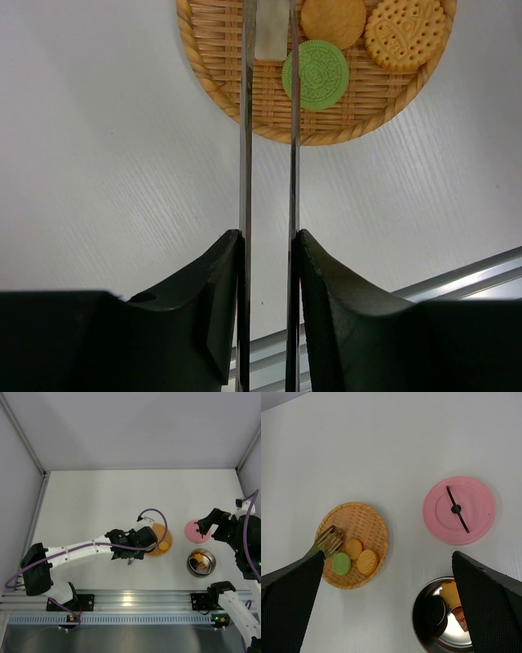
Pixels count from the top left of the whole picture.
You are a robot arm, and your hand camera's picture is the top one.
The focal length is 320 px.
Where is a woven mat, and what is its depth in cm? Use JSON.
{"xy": [327, 132], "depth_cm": 22.3}
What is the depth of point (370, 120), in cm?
21.9
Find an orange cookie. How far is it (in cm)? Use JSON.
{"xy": [333, 20], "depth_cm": 20.8}
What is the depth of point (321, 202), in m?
0.258
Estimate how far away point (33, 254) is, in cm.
27.9
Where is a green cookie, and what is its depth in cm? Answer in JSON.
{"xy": [316, 75], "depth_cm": 21.1}
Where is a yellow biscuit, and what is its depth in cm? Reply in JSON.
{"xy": [406, 35], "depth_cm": 19.9}
